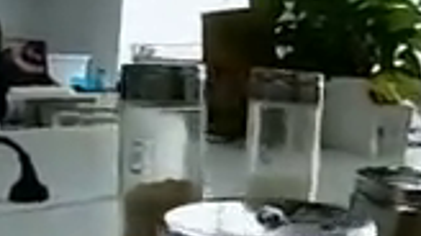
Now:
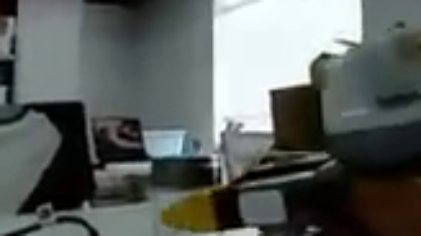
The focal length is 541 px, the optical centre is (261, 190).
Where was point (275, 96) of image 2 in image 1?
[207, 19]
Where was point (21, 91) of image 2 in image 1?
out of view
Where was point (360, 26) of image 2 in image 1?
out of view
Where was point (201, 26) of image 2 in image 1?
out of view
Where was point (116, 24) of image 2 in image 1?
out of view
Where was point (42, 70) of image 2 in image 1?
out of view
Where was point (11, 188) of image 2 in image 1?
out of view
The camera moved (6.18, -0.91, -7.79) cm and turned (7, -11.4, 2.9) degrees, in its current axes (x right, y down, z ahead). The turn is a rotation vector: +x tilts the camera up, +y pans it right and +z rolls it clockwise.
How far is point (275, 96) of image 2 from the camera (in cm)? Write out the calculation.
In image 1: (207, 19)
Lens distortion: too large to triangulate
Depth by eye ≈ 115.0 cm
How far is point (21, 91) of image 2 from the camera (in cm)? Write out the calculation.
In image 1: out of view, so can't triangulate
Depth by eye ≈ 470.3 cm
